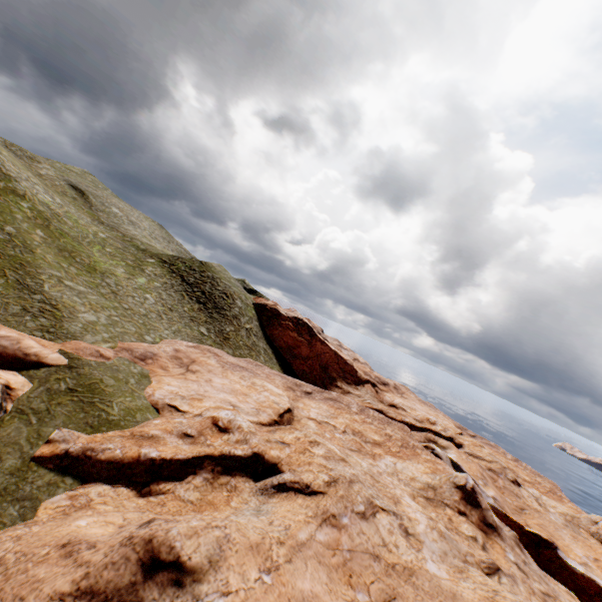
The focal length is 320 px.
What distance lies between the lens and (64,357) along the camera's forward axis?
22.0 metres

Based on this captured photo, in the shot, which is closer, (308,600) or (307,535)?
(308,600)

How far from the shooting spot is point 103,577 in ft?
35.6

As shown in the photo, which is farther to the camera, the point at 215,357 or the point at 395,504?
the point at 215,357

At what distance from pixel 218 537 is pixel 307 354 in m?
42.1

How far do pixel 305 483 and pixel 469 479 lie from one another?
66.1 ft

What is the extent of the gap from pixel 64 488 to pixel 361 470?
19779mm

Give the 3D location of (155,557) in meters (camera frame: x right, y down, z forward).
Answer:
(-5.25, 9.28, 11.55)

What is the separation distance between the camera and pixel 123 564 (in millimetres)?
11232

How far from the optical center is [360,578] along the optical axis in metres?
15.8

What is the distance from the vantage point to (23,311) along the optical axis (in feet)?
77.1

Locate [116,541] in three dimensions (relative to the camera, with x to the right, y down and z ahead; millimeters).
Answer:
(-6865, 8977, 11951)

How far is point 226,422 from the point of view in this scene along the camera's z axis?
2258 cm

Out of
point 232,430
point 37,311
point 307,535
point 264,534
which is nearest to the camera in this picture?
point 264,534

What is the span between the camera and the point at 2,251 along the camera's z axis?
2777 centimetres

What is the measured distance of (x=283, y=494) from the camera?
18.6 m

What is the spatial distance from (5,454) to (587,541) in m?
58.0

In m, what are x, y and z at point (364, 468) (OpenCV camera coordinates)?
(5.54, 14.55, 27.38)

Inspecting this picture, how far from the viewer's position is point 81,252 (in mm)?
36931

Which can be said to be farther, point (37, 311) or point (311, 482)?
point (37, 311)

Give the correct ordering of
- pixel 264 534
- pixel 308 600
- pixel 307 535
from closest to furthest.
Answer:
pixel 308 600 → pixel 264 534 → pixel 307 535

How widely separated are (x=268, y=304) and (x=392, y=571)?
43.6 metres

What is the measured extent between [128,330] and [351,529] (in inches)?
973
